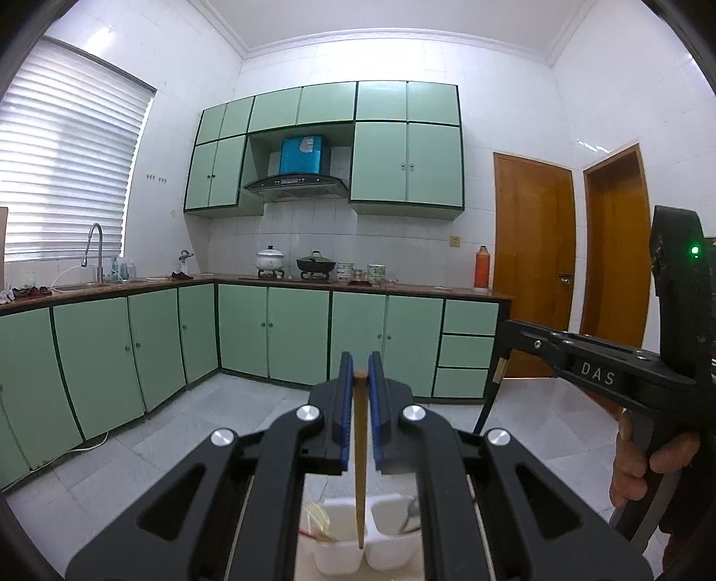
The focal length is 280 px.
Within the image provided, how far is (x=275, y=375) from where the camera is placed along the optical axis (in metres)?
1.96

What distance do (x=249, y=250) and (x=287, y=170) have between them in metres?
0.88

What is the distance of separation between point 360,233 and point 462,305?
42.37 inches

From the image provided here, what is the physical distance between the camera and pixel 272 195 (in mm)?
2178

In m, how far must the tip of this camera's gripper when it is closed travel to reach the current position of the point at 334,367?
1.82

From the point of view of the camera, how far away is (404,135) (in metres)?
1.71

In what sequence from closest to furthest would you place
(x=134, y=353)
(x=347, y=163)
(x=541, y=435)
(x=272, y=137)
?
(x=134, y=353) → (x=541, y=435) → (x=272, y=137) → (x=347, y=163)

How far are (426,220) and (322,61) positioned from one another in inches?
83.93

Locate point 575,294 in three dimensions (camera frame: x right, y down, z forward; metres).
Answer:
(2.020, 0.012, 2.002)

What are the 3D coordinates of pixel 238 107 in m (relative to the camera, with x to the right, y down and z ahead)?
(-1.096, -1.682, 1.885)

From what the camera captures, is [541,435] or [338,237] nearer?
[541,435]

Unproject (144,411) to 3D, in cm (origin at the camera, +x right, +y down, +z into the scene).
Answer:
(-126.2, 69.6, 112.2)

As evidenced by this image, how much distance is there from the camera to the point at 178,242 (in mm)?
2071

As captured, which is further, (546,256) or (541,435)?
(546,256)

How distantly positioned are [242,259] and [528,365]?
2.93 meters

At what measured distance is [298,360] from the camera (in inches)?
75.29

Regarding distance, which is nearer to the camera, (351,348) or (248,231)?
(351,348)

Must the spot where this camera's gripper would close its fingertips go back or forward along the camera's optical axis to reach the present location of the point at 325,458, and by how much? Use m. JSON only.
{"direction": "back", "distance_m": 0.071}

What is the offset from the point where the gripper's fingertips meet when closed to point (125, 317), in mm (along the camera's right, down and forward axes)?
(-1240, 93, 928)

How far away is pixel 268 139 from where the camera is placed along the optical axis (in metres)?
2.04

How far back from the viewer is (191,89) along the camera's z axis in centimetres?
170.5

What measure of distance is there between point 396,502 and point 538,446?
1.44m

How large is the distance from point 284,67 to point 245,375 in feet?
10.63

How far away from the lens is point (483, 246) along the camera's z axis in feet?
6.48

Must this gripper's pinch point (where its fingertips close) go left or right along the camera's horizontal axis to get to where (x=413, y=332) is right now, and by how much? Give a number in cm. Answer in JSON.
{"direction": "right", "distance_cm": 34.8}

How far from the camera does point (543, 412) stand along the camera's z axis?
5.018 ft

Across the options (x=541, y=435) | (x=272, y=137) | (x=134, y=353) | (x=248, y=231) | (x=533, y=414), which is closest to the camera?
(x=134, y=353)
